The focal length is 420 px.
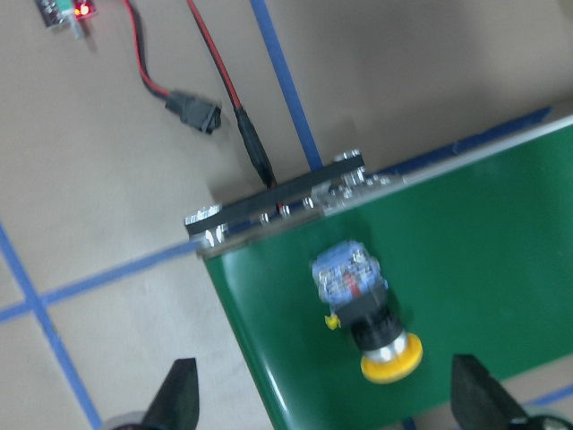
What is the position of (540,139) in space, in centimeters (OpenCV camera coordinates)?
(15.4, -4.7, 25.3)

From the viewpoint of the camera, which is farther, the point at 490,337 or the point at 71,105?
the point at 71,105

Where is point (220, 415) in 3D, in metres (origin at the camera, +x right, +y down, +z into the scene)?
(-0.056, 0.164, 0.342)

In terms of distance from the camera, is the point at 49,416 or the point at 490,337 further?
the point at 49,416

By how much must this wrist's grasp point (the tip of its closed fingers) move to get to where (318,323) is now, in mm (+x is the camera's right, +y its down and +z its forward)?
(6, 10, 100)

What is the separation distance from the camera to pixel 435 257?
0.26 m

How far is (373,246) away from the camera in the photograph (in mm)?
255

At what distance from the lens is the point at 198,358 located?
33.3 cm

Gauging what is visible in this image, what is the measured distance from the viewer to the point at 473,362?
0.13 meters

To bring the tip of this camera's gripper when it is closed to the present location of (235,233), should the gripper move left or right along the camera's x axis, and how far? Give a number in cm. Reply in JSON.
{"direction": "left", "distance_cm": 4.5}

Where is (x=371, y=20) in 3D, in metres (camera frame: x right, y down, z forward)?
(0.060, -0.143, 0.302)

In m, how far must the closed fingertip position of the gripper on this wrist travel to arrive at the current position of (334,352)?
0.11

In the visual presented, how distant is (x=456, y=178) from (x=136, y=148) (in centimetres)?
22.1

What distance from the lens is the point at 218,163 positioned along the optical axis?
0.31 metres

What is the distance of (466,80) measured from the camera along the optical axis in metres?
0.31

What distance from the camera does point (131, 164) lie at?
0.31 metres

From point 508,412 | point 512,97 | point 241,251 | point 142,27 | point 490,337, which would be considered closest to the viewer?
point 508,412

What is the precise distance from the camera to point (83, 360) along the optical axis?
32.7 cm

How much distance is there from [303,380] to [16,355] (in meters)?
0.23

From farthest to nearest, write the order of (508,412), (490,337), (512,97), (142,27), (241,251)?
1. (512,97)
2. (142,27)
3. (490,337)
4. (241,251)
5. (508,412)

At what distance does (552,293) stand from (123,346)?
1.023ft

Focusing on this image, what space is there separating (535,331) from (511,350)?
0.02 meters

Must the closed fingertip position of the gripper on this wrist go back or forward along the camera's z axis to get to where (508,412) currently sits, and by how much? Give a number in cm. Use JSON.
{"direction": "back", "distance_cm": 5.1}

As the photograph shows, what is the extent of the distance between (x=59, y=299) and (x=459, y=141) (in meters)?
0.33

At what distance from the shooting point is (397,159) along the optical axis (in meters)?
0.32

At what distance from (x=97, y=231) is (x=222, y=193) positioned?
0.10 metres
